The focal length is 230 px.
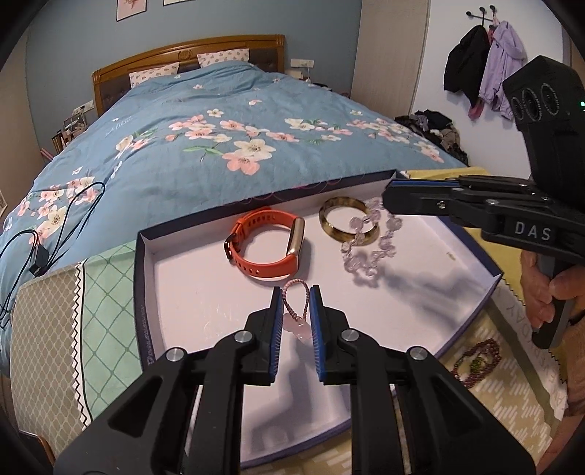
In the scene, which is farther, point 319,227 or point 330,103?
point 330,103

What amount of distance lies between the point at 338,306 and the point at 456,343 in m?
0.115

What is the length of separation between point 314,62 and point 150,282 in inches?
99.19

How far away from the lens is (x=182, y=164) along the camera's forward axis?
381 millimetres

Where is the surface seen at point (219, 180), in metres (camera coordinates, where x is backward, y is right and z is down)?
(-0.376, -0.133, -0.097)

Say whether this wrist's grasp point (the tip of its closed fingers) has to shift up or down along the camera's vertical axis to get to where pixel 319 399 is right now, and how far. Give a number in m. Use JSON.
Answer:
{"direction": "down", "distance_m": 0.070}

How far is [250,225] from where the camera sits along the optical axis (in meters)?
0.204

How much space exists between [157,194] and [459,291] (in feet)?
1.475

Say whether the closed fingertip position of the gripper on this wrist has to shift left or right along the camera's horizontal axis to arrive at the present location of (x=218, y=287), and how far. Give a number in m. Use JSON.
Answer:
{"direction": "left", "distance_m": 0.060}

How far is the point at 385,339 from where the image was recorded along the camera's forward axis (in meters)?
0.145

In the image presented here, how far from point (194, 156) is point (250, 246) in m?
0.310

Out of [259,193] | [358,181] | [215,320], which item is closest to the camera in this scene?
[215,320]

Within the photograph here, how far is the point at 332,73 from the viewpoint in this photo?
1994mm

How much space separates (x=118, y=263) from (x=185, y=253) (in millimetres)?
77

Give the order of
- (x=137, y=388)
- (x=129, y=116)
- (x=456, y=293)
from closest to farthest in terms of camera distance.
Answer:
(x=137, y=388)
(x=456, y=293)
(x=129, y=116)

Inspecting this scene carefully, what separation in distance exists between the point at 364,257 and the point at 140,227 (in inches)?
12.72

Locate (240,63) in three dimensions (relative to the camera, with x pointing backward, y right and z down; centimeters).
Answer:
(-136.4, -43.4, -137.2)

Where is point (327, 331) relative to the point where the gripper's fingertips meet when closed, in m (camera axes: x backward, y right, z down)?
(0.047, 0.013, 0.003)

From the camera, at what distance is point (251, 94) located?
3.245 ft

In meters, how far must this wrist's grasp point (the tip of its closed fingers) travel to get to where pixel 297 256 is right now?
0.040

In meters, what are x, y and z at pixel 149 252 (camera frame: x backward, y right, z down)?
(-0.172, -0.131, 0.015)

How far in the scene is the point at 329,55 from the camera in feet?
5.950

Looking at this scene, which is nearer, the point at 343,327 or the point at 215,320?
the point at 343,327

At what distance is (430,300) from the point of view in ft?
0.553

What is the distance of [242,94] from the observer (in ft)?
3.313

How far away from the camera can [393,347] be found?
140mm

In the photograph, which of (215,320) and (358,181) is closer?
(215,320)
